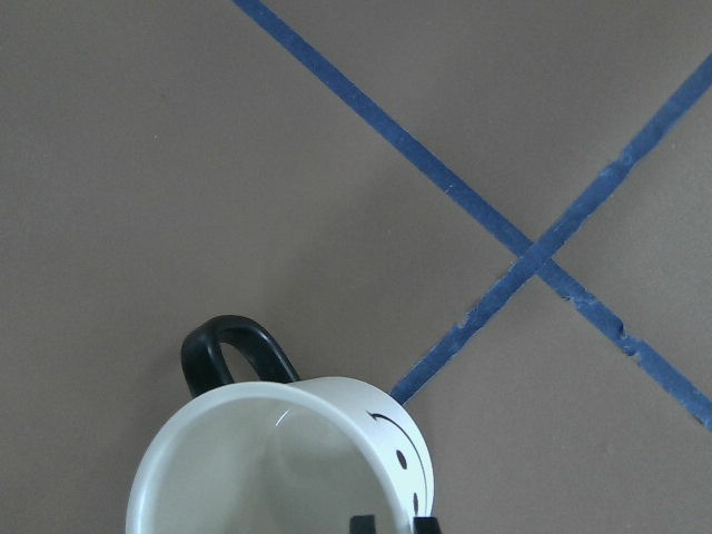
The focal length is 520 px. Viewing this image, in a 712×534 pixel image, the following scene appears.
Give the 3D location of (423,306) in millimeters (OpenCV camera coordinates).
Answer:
(32, 18, 246)

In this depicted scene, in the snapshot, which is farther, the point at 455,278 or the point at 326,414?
the point at 455,278

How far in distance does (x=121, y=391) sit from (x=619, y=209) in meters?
0.259

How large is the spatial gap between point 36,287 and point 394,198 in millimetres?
200

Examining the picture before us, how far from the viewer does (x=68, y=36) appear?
29.2cm

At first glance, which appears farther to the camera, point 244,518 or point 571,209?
point 571,209

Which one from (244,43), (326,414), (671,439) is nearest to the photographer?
(326,414)

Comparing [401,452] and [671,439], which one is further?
[671,439]

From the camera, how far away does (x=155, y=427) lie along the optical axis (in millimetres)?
263

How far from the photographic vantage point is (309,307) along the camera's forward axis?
25.5 cm

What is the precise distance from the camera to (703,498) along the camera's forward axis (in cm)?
21.9

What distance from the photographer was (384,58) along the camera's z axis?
10.22 inches

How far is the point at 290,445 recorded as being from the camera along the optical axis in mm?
230

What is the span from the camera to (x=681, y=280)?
22.7 centimetres

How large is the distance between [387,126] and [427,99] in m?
0.023

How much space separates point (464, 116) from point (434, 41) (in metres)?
0.041

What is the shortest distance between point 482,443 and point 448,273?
0.080 m

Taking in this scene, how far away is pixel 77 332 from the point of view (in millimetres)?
274

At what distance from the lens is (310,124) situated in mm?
263

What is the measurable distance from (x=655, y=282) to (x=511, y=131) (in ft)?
0.309

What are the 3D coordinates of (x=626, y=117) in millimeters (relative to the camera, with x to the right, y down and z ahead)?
(125, -70, 238)

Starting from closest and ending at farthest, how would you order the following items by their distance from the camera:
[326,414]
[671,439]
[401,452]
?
[326,414] → [401,452] → [671,439]

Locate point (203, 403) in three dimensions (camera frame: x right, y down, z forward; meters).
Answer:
(-0.051, 0.044, 0.171)
